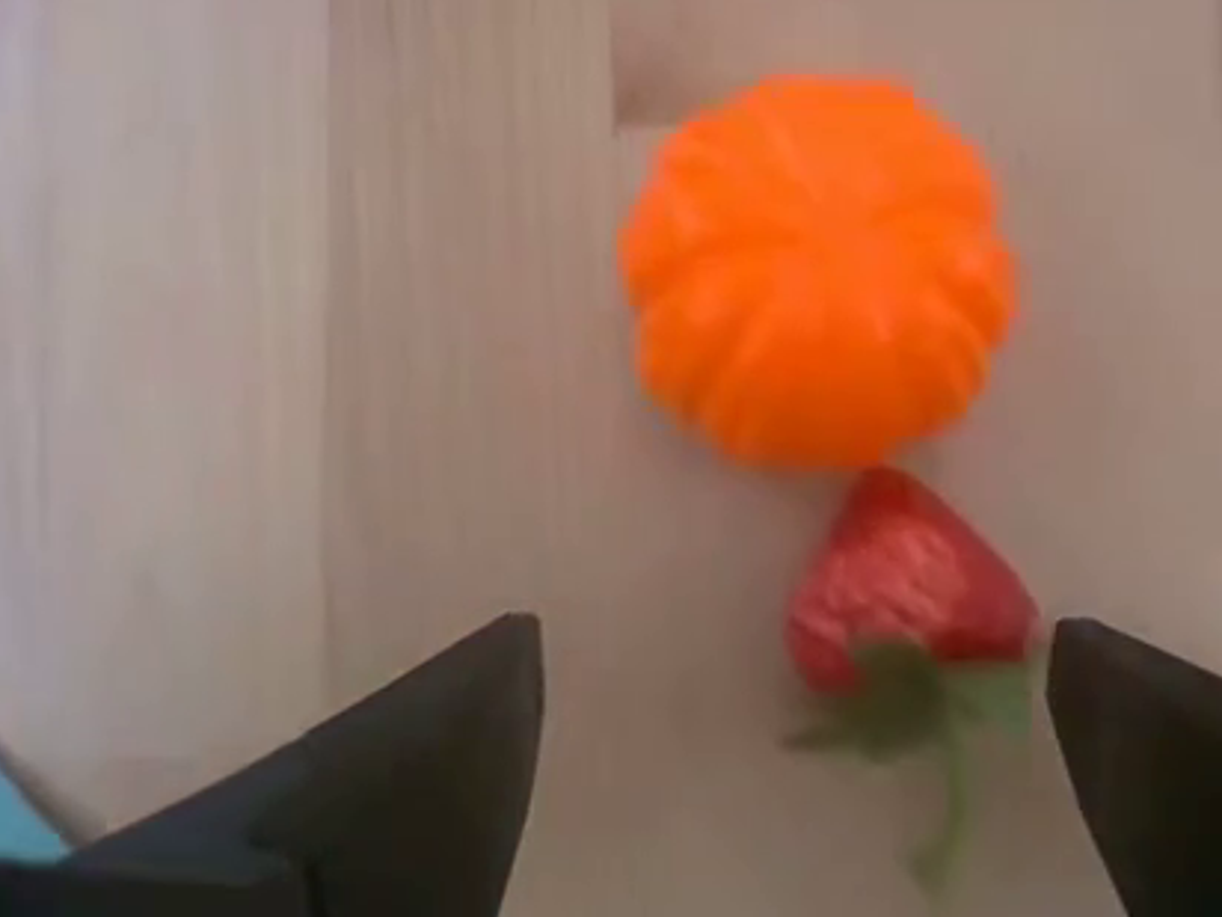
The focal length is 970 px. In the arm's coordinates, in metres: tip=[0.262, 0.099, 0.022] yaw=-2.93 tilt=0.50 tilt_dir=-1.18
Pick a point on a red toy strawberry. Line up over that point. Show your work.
Red toy strawberry: pixel (912, 630)
Spot straight below the gripper: (815, 664)
Error right in the picture ≈ 0.012 m
Error up in the picture ≈ 0.004 m
Picture right, in the arm's axes = (cos(yaw), sin(yaw)) = (cos(-2.93), sin(-2.93)) = (-0.978, -0.210)
Picture up, in the arm's axes = (-sin(yaw), cos(yaw)) = (0.210, -0.978)
Move = error right × picture right + error up × picture up = 0.012 × (-0.978, -0.210) + 0.004 × (0.210, -0.978) = (-0.011, -0.006) m
Goal = tip + move = (0.262, 0.099) + (-0.011, -0.006) = (0.251, 0.093) m
Distance to move = √((-0.011)² + (-0.006)²) = 0.013 m
Lined up already (within 0.02 m)? 0.013 < 0.02, so yes
